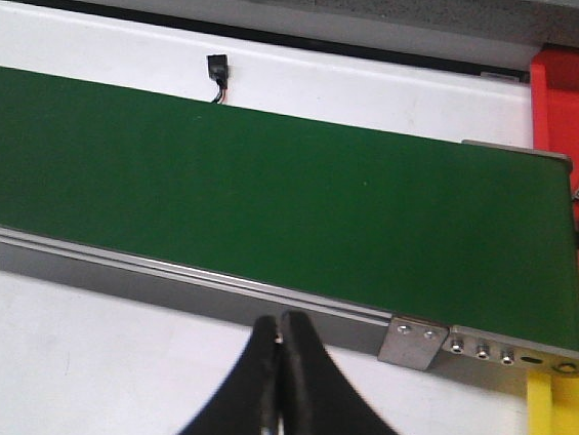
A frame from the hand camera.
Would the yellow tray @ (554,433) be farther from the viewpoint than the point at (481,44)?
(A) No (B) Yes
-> A
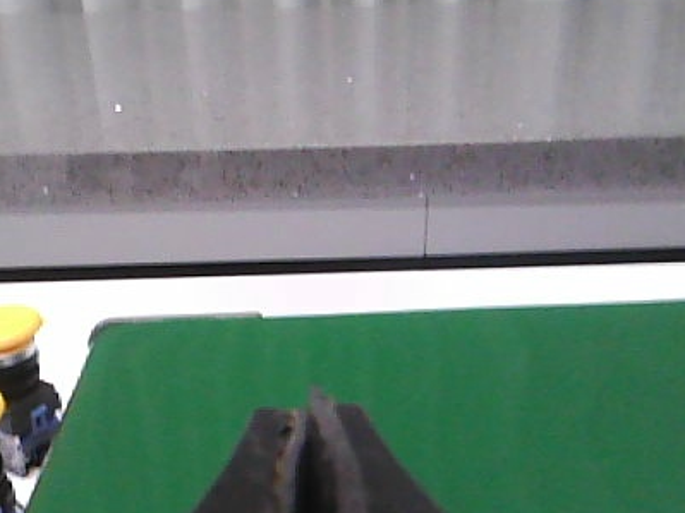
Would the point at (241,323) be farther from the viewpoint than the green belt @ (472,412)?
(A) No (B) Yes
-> B
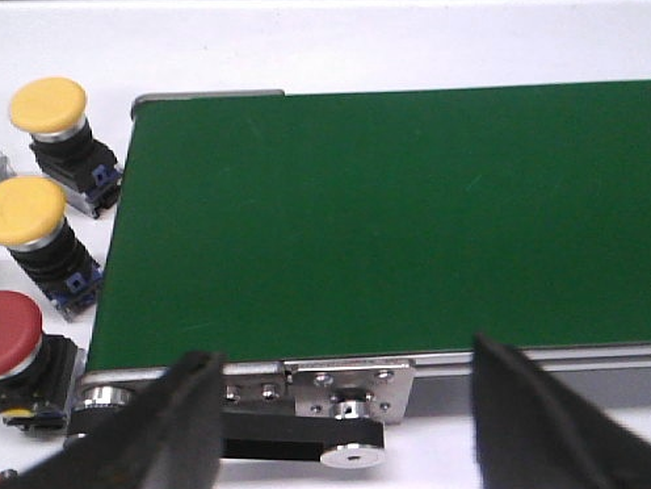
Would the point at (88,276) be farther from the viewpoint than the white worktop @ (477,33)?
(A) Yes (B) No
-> B
